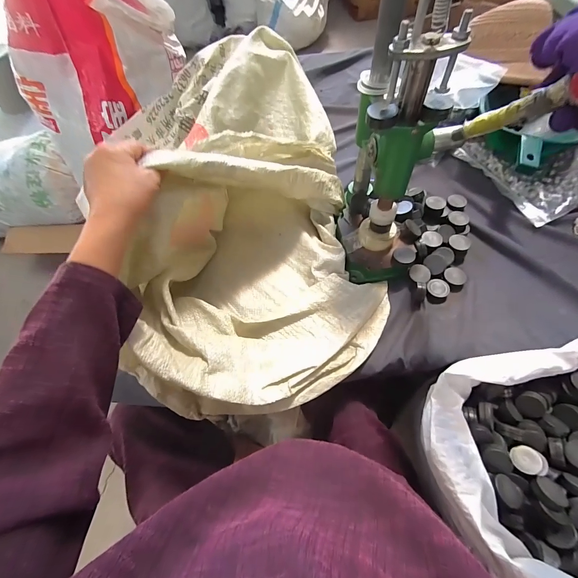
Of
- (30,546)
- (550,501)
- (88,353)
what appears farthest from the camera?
(550,501)

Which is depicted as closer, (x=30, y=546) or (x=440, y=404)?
(x=30, y=546)

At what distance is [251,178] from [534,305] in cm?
45.1

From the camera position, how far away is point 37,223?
1.210 metres

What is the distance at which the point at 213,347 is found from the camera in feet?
1.247

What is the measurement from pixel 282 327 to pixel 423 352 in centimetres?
20.1

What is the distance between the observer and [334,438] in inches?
17.04

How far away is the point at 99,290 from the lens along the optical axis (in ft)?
0.912

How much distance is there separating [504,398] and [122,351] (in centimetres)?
52.0

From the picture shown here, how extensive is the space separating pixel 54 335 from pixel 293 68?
1.865 feet

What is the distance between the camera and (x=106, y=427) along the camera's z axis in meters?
0.270

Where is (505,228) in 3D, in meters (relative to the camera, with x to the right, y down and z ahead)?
(0.377, -0.105, 0.520)

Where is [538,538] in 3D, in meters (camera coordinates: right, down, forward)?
(0.290, 0.290, 0.347)

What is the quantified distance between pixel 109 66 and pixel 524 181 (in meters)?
0.921

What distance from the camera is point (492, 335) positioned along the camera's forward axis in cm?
42.1

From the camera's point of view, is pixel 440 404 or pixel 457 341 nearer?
pixel 440 404

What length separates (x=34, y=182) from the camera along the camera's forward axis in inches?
41.03

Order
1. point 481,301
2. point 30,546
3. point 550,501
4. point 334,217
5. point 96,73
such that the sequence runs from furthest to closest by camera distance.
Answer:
point 96,73, point 334,217, point 481,301, point 550,501, point 30,546

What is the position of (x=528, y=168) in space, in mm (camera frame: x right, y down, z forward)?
(366, -185, 456)

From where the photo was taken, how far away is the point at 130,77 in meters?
0.729

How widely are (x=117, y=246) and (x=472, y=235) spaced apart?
0.534 meters

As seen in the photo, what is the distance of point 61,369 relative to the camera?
0.819 ft

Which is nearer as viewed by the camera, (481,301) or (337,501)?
(337,501)
